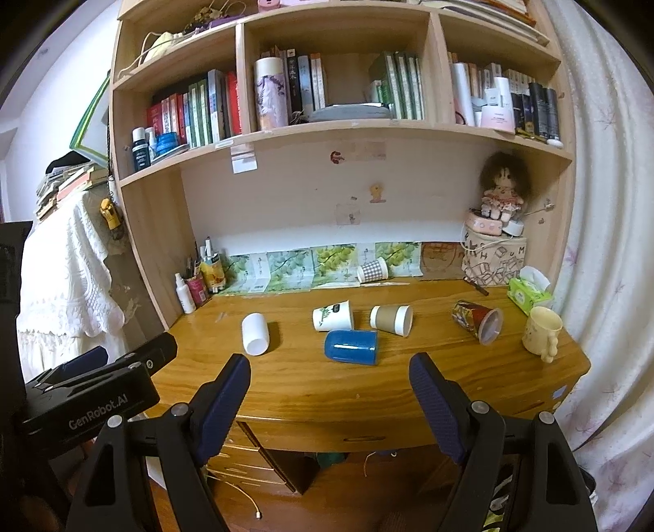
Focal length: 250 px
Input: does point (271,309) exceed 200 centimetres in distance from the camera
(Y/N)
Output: N
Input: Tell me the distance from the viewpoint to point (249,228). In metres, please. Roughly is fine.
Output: 0.79 metres
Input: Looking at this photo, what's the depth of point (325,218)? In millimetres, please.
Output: 770 millimetres
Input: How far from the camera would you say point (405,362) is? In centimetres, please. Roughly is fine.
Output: 48 centimetres
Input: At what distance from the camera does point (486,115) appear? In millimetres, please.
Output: 351 millimetres
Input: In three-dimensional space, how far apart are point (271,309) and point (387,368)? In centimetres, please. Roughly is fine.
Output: 37 centimetres
